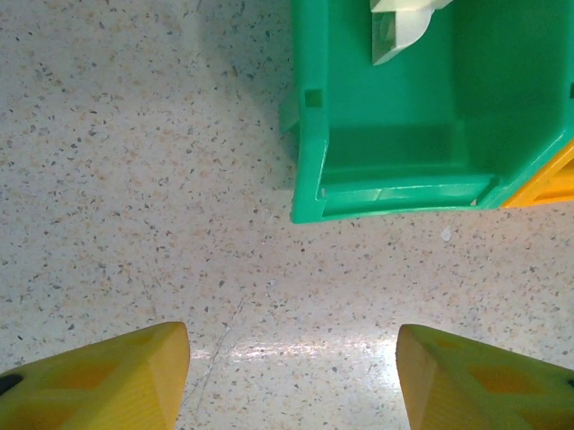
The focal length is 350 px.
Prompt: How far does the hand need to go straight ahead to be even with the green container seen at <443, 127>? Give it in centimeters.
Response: about 15 centimeters

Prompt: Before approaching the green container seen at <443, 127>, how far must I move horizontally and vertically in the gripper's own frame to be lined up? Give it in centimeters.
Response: right by 9 centimeters and up by 2 centimeters

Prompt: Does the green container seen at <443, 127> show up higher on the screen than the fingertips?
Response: yes

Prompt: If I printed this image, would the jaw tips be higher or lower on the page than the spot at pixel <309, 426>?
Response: higher

